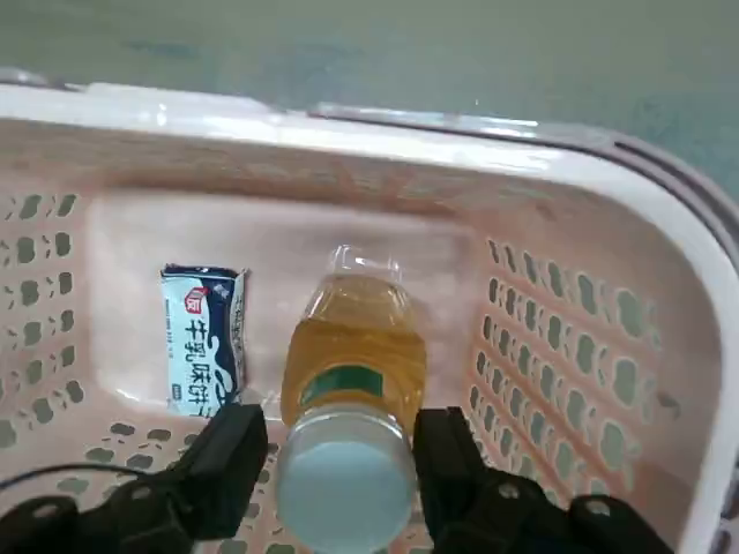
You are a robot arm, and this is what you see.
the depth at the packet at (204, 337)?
Roughly 256 mm.
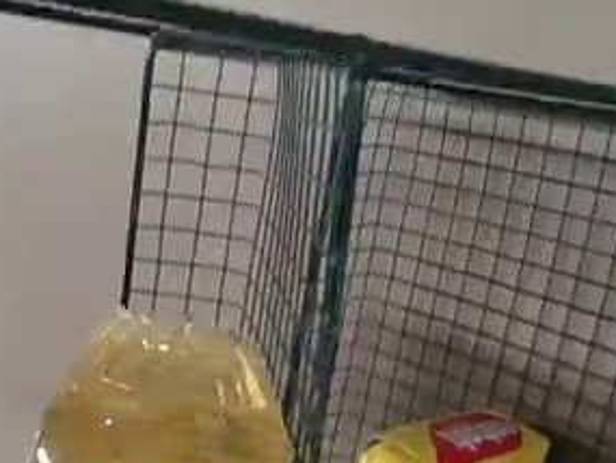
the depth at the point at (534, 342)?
Roughly 388 mm.
